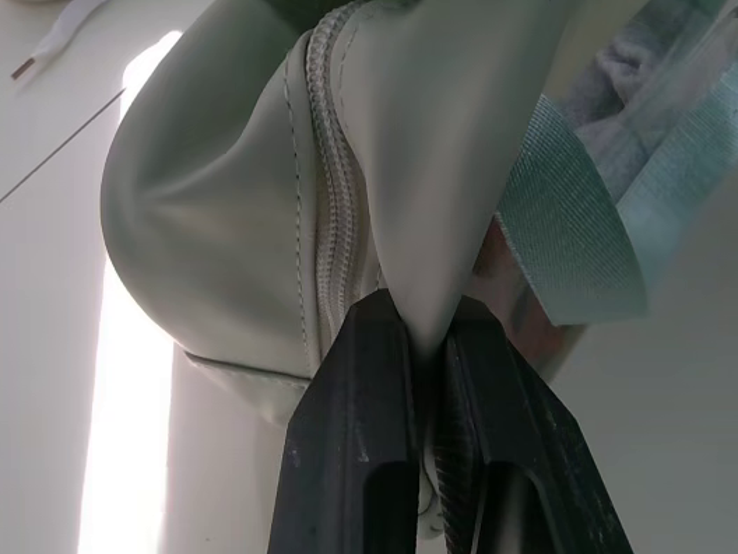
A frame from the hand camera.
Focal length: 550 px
1. Roughly how far is the spot at pixel (389, 30) from the spot at pixel (126, 536) in the actual scene?
(A) 15.8 inches
(B) 8.1 inches
(C) 30.9 inches
B
2. I need to know which is nearer the camera, the spot at pixel (452, 323) or the spot at pixel (126, 536).
(A) the spot at pixel (126, 536)
(B) the spot at pixel (452, 323)
B
3. Does the camera see the spot at pixel (257, 267) at a greater distance than the spot at pixel (510, 2)?
(A) No
(B) Yes
B
4. I want to know how far the spot at pixel (158, 150) is from the camera.
(A) 2.1 inches
(B) 1.1 inches
(C) 8.0 inches
(D) 4.1 inches
D
5. How much distance separates the camera from the spot at pixel (389, 30)?
(A) 3.3 inches
(B) 14.2 inches
(C) 5.4 inches
(D) 8.8 inches
A
